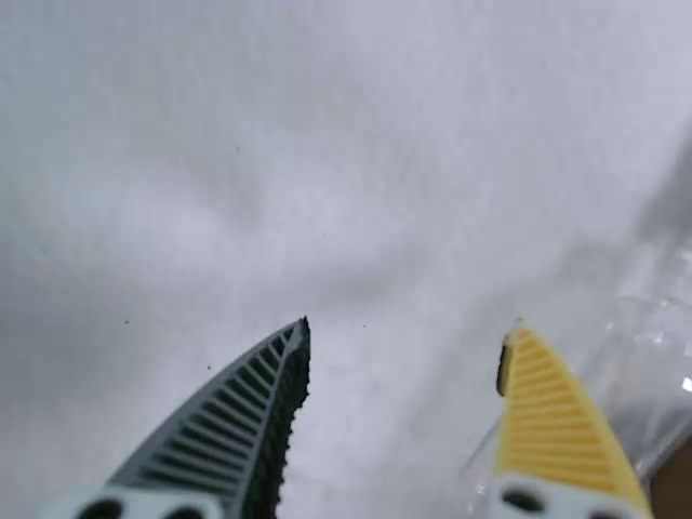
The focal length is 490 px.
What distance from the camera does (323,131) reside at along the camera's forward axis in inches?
5.16

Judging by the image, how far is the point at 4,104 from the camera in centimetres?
12.7

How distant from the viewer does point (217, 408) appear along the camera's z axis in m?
0.093

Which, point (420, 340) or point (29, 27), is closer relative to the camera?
point (29, 27)

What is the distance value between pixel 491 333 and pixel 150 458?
10.9 centimetres

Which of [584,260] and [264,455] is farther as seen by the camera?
[584,260]

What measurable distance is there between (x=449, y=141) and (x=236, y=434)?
0.092 meters

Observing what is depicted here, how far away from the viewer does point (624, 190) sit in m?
0.140

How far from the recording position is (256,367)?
105 millimetres

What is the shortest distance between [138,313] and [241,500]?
88 mm

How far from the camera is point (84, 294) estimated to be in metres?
0.146

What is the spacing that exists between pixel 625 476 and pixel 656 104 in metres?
0.102

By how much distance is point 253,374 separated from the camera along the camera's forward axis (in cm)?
10.2

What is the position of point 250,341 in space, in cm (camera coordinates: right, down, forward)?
(-3.1, 2.6, 15.5)

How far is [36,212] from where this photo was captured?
138 mm

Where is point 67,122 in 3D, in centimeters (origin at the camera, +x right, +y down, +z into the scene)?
(-7.3, -3.6, 12.8)

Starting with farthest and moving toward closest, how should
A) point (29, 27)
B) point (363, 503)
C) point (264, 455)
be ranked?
point (363, 503) → point (29, 27) → point (264, 455)

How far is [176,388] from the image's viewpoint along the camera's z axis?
15.8cm

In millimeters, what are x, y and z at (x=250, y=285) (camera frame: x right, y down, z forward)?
(-29, 8, 146)

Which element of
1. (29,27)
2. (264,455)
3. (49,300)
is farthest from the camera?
(49,300)

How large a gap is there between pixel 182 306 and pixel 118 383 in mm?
36

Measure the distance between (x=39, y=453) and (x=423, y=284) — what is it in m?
0.144
